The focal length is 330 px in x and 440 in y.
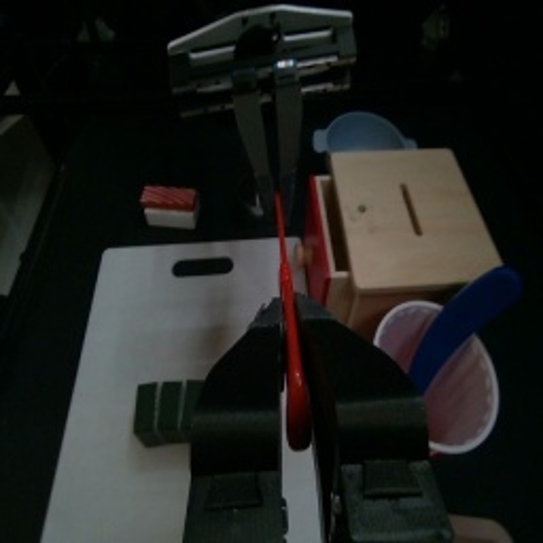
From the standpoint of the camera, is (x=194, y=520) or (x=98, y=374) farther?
(x=98, y=374)

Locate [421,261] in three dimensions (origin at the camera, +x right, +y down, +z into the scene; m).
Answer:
(0.125, -0.007, 0.280)

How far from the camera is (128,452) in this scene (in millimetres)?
308

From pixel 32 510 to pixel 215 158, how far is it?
37.7cm

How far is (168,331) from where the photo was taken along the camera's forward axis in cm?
36.6

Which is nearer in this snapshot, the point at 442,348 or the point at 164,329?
the point at 442,348

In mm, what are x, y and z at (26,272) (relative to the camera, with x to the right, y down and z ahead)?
(-298, 0, 396)

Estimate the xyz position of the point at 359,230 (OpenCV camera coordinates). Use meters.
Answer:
(0.076, -0.028, 0.293)

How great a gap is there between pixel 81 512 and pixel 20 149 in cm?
40.6

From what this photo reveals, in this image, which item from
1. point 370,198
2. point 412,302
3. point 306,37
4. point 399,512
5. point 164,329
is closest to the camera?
point 399,512

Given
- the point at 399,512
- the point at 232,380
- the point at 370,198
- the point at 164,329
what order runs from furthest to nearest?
the point at 164,329
the point at 370,198
the point at 232,380
the point at 399,512

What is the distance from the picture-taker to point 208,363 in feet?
1.154

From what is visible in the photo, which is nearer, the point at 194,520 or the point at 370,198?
the point at 194,520

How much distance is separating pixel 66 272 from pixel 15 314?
6.1cm

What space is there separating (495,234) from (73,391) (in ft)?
1.773

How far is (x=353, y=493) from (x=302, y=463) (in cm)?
26.2

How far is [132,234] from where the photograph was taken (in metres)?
0.428

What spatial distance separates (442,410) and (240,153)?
1.230 ft

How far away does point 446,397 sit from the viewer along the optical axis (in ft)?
0.914

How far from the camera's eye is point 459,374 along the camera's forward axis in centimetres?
26.7

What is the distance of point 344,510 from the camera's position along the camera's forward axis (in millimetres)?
69

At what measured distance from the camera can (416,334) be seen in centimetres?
28.4

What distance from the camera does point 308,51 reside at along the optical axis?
0.239 m
